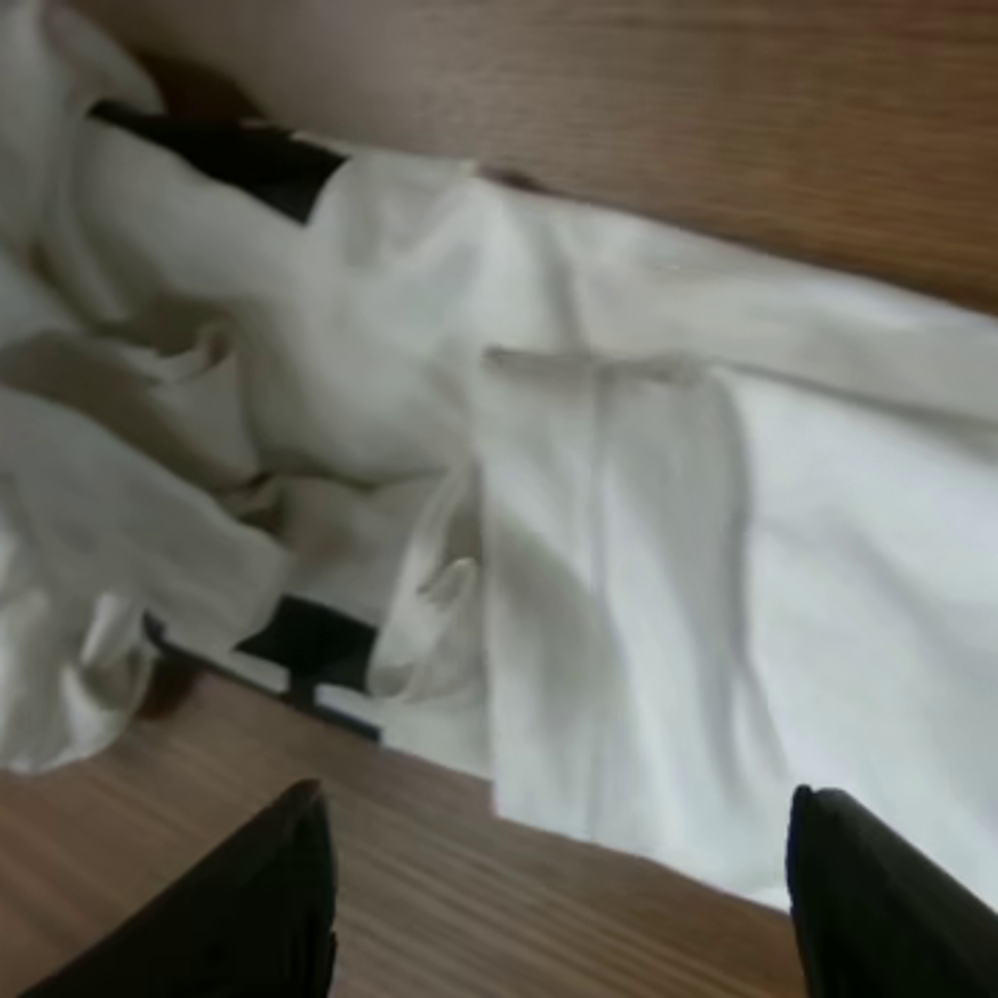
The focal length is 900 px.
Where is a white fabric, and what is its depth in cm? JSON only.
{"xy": [888, 553], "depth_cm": 18.0}
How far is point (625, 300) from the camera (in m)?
0.213
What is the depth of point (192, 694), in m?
0.303
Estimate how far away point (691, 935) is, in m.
0.239
